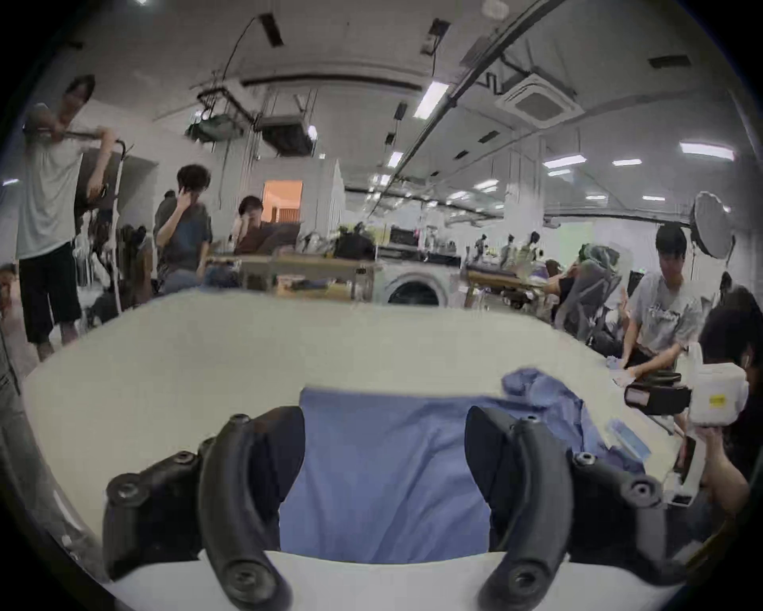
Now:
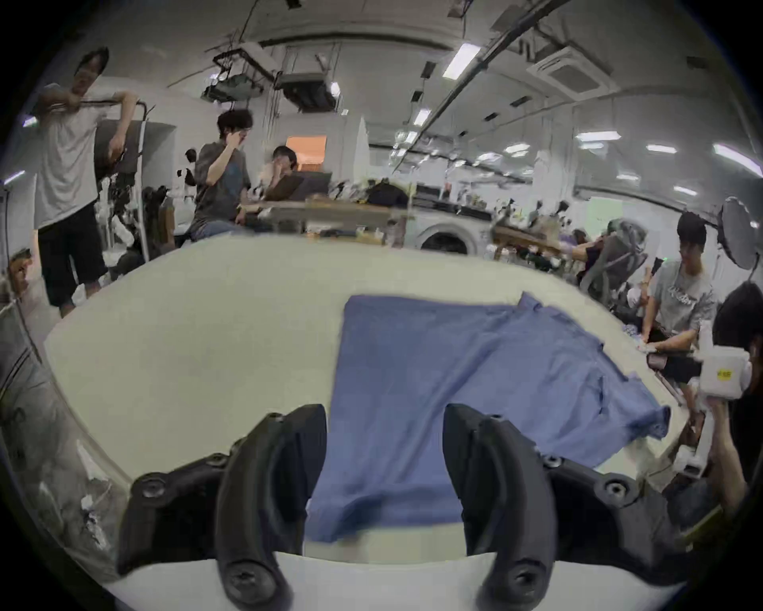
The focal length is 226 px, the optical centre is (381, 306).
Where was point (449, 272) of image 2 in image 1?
[413, 330]
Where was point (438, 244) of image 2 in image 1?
[407, 295]
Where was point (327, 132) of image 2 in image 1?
[303, 177]
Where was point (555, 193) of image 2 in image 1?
[526, 225]
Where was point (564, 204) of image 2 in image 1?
[535, 235]
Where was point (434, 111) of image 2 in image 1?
[406, 152]
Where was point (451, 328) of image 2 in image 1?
[402, 409]
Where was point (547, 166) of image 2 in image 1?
[517, 199]
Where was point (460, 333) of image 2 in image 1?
[412, 414]
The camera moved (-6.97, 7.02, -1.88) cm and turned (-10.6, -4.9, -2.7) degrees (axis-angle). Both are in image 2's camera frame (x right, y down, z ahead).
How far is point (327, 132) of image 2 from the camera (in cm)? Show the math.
In image 1: (303, 177)
Lens distortion: too large to triangulate
Estimated depth ≈ 468.6 cm
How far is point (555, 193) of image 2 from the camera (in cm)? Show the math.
In image 1: (526, 225)
Lens distortion: too large to triangulate
Estimated depth ≈ 465.5 cm
